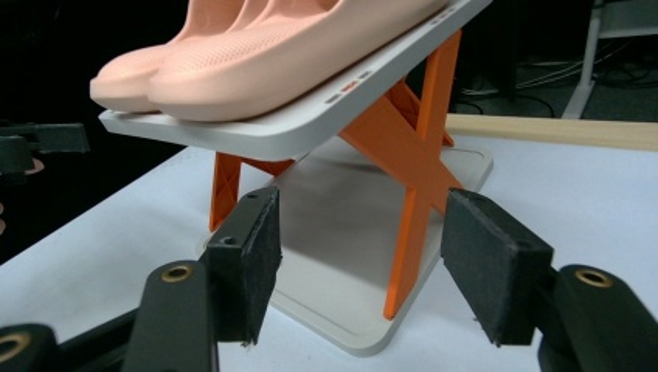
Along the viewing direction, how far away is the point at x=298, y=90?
Maybe 0.166 metres.
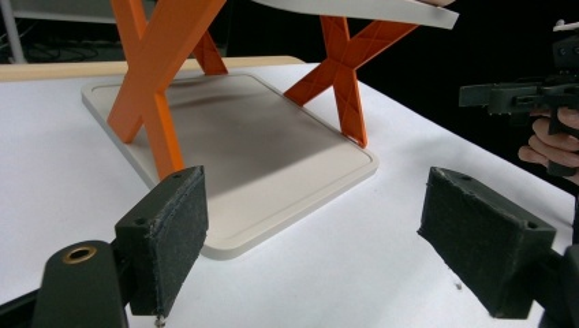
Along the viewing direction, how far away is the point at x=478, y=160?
Maybe 0.461 metres.
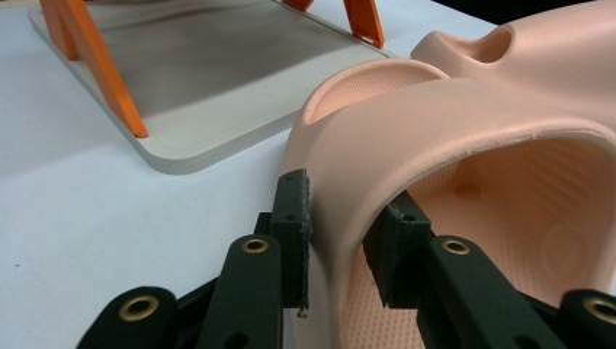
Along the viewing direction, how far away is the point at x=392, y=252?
Maybe 0.075 metres.
